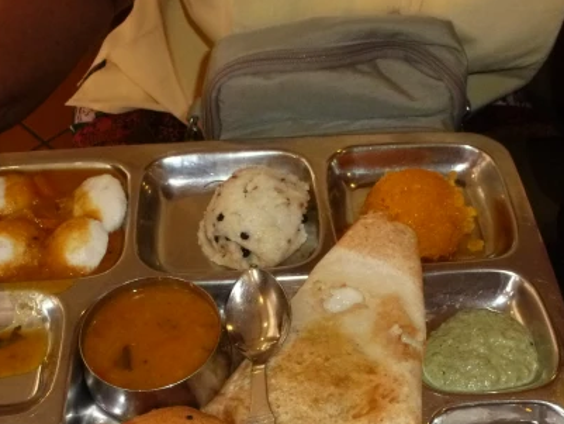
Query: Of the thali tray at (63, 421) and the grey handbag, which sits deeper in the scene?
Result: The grey handbag
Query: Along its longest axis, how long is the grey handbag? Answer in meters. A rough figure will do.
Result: Approximately 0.15 m
